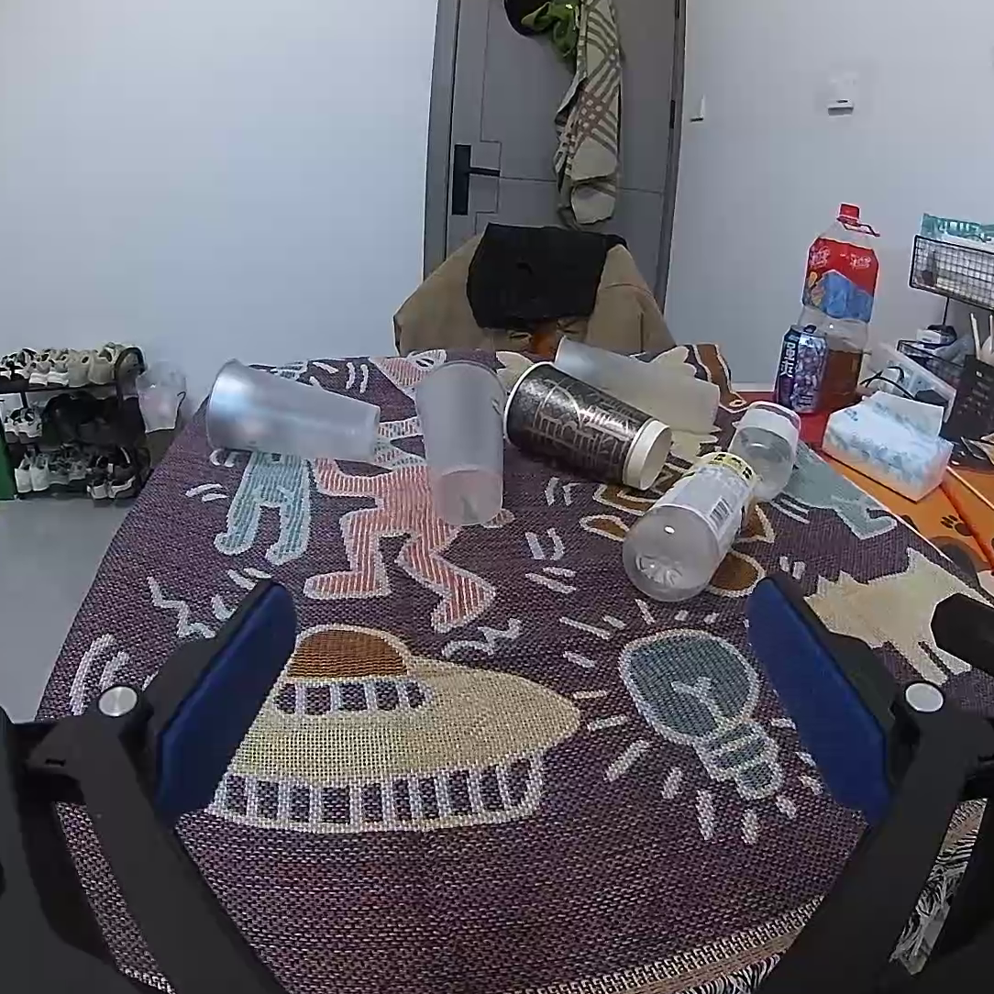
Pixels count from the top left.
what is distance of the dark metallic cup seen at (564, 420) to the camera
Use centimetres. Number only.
50
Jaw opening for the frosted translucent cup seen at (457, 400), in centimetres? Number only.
6
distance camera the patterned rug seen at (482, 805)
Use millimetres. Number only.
216
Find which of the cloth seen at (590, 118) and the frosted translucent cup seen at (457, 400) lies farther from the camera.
cloth
